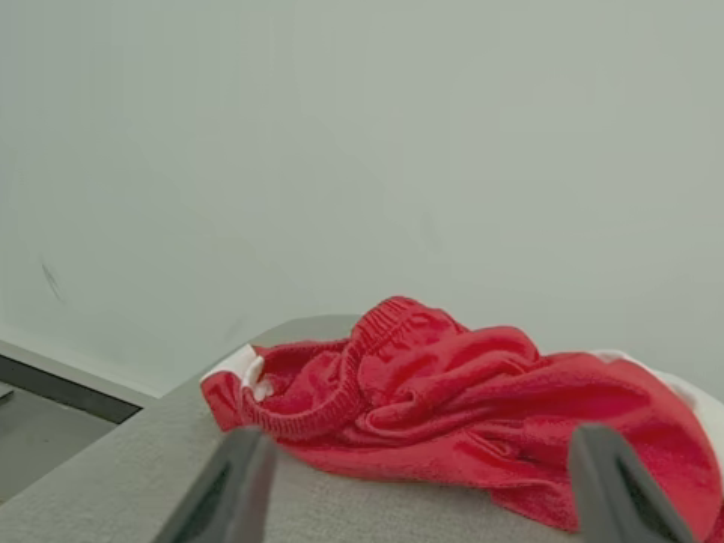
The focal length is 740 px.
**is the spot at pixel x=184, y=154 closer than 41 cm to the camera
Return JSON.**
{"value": false}

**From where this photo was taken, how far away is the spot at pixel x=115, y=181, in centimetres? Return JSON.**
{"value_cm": 84.9}

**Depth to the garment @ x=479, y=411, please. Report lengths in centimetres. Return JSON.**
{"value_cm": 31.5}

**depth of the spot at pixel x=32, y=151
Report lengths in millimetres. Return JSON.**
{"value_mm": 885}

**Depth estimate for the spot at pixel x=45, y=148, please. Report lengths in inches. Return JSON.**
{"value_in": 34.4}

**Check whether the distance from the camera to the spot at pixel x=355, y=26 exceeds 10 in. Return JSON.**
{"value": true}

